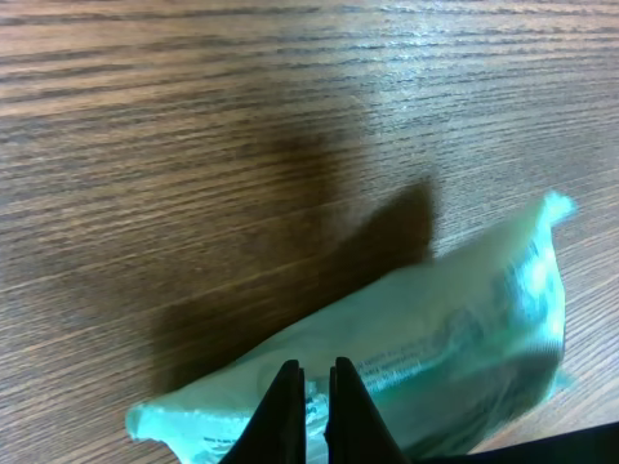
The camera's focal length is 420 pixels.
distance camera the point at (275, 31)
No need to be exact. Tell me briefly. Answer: 9 cm.
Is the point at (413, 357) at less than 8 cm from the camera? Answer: No
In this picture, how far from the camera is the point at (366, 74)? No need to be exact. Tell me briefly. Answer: I'd estimate 11 cm.
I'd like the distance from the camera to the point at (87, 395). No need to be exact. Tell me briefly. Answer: Depth: 10 cm.
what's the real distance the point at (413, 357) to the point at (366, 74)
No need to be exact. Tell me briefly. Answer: Somewhere around 8 cm.
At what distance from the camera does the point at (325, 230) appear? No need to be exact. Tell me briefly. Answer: The point at (325, 230) sits about 12 cm away.
